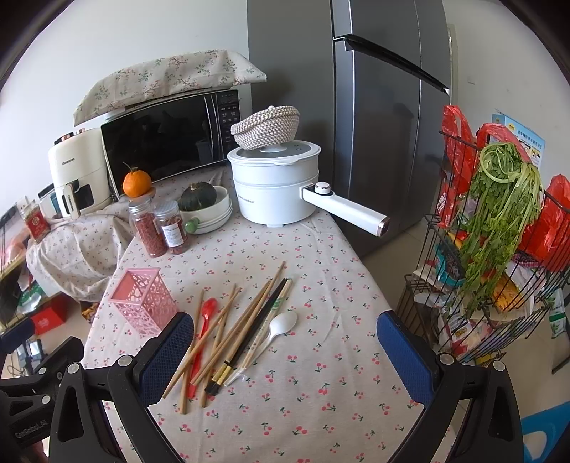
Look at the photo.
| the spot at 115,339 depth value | 293 mm. |
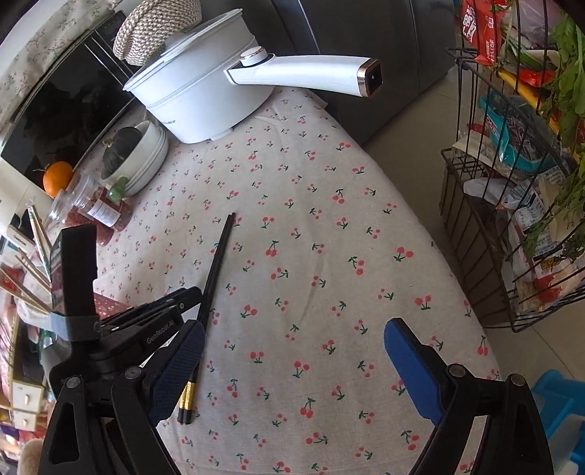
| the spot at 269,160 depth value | 306 mm. |
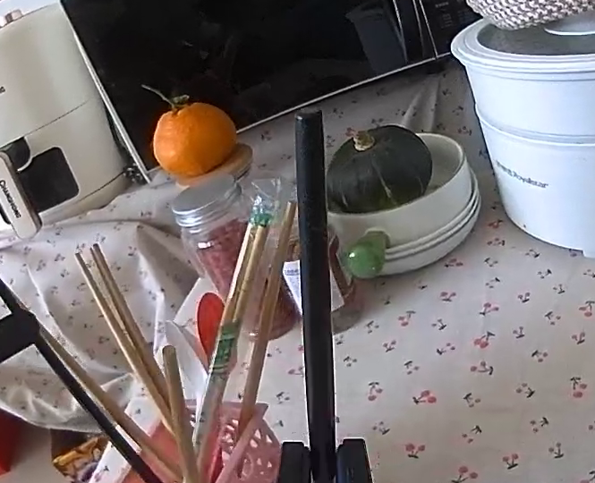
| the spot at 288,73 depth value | 613 mm. |
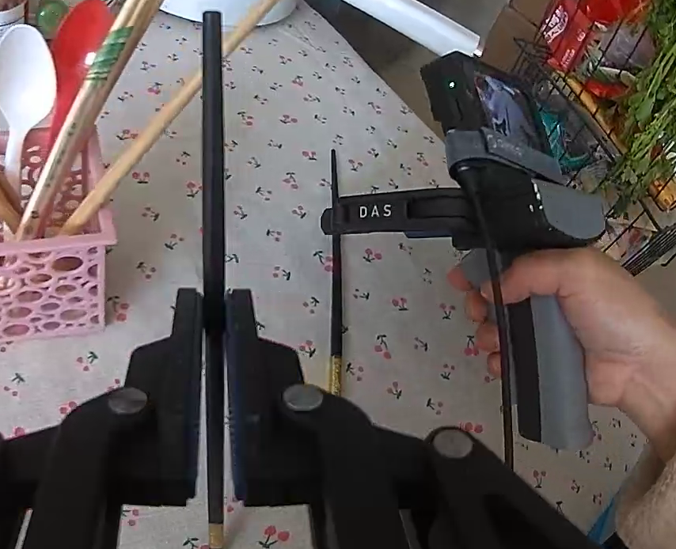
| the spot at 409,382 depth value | 328 mm. |
